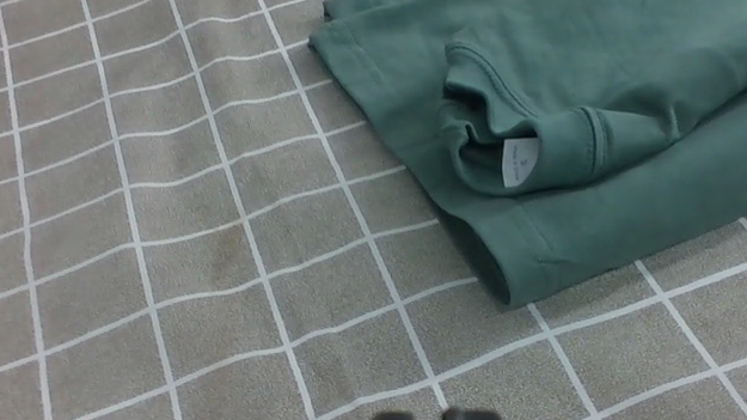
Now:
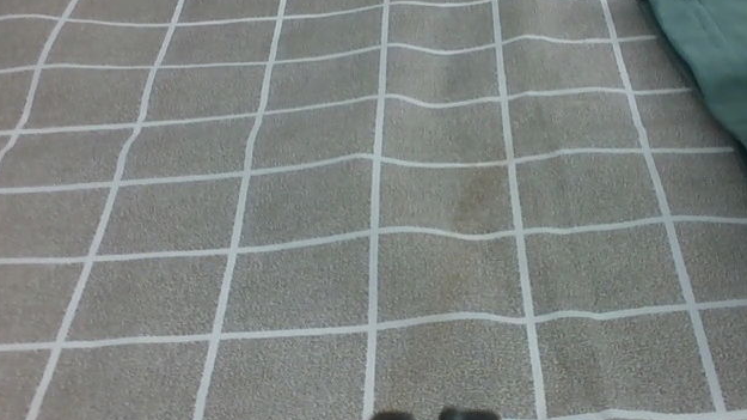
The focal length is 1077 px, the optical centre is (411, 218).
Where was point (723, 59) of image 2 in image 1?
[384, 94]
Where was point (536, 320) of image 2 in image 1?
[292, 345]
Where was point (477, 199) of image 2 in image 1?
[226, 257]
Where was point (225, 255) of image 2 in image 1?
[35, 360]
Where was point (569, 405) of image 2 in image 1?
[329, 403]
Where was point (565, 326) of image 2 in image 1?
[314, 344]
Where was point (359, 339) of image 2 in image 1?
[163, 398]
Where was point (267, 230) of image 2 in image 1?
[63, 329]
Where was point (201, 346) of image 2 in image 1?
out of view
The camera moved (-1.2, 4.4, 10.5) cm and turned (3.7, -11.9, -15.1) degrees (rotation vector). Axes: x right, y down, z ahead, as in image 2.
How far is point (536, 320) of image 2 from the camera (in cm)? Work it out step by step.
In image 1: (292, 345)
Lens distortion: small
Corrected for the turn = (292, 345) rotated by (-3.7, 11.9, 15.1) degrees = (476, 409)
Shift in y = 409 - 320 = 89 px
Pixels from centre = 409 - 218 = 191 px
Depth = (focal length * move down - pixels from centre * move ahead) / shift = (1077 * 4.4 - 191 * 10.5) / 89 = (4738.8 - 2005.5) / 89 = 2733.3 / 89 = 30.7 cm
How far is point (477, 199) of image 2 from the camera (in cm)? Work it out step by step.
In image 1: (226, 257)
Lens distortion: small
Corrected for the turn = (226, 257) rotated by (-3.7, 11.9, 15.1) degrees = (436, 305)
Shift in y = 305 - 199 = 106 px
Pixels from centre = 305 - 218 = 87 px
Depth = (focal length * move down - pixels from centre * move ahead) / shift = (1077 * 4.4 - 87 * 10.5) / 106 = (4738.8 - 913.5) / 106 = 3825.3 / 106 = 36.1 cm
